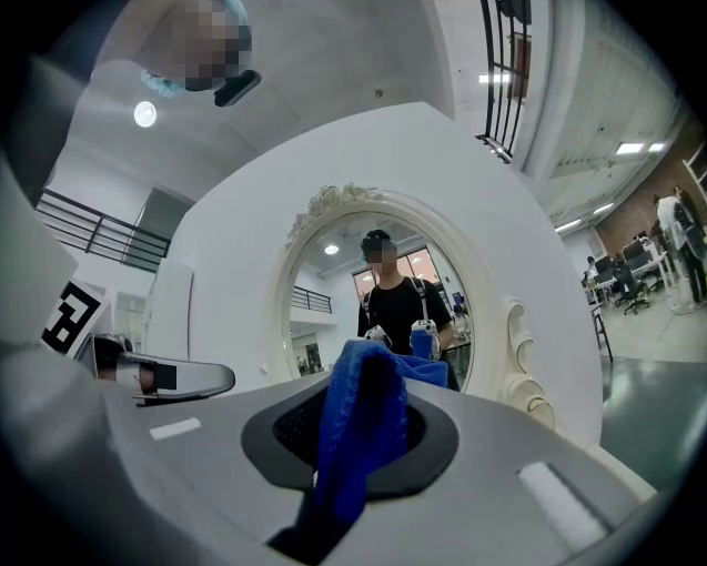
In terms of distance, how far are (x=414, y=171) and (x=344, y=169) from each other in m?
0.238

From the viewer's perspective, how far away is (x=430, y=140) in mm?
411

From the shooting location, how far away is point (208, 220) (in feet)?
3.513

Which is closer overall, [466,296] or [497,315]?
[497,315]

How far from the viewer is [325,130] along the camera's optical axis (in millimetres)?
675

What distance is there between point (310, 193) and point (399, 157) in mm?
315

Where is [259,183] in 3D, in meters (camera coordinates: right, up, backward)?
(-0.518, 0.550, -0.779)

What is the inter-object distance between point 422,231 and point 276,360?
0.477 metres

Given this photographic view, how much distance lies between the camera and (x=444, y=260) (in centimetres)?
32.1

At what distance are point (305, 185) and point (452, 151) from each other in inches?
19.78

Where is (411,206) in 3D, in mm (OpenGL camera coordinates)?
(124, 164, -333)

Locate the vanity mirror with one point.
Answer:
(331, 300)

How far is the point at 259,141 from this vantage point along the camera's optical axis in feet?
9.788

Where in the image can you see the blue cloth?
(357, 398)

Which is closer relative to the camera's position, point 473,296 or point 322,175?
point 473,296

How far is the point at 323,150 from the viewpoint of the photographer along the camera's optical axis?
607 millimetres

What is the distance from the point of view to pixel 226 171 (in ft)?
10.575

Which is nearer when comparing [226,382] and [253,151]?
[226,382]

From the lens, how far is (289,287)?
1.591 feet
